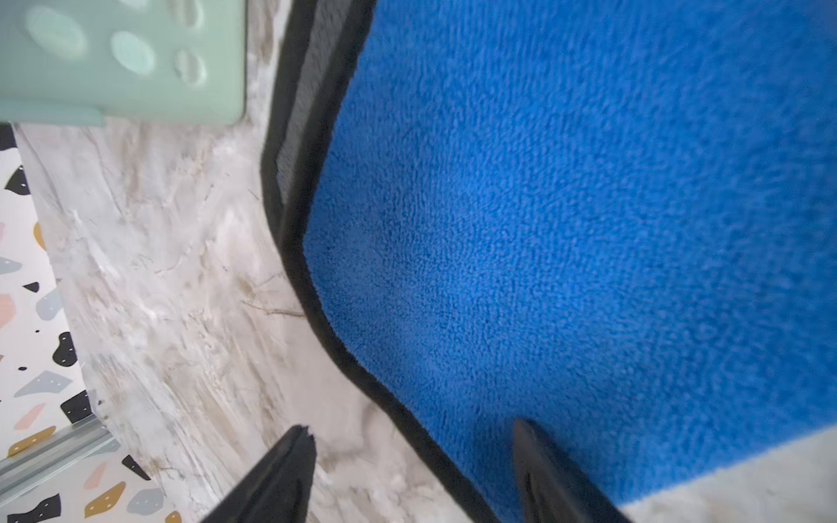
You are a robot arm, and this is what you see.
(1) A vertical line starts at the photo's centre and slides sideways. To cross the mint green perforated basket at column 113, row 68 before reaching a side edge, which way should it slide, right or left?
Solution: Left.
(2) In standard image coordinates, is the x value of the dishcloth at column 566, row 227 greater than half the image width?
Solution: Yes.
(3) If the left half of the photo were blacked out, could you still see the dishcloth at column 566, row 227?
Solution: Yes.
